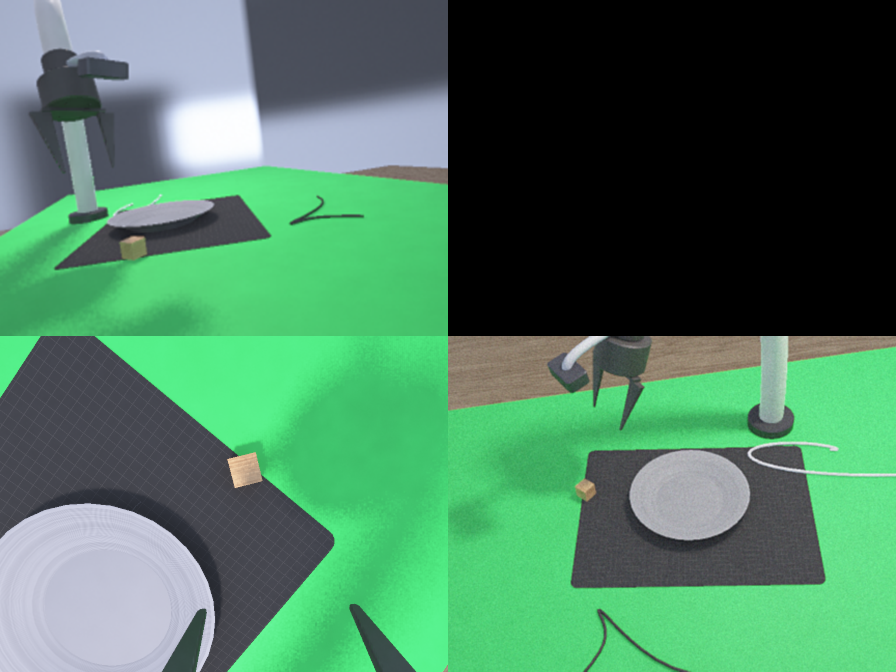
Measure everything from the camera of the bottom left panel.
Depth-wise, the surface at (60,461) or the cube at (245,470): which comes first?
The nearer one is the cube at (245,470).
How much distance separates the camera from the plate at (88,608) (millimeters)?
It's about 260 millimeters away.
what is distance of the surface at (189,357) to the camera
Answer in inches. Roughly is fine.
10 inches or so.
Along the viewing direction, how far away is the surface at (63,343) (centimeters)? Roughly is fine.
Somewhere near 25 centimeters.
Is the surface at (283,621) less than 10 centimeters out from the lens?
No.
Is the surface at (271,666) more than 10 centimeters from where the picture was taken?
Yes.
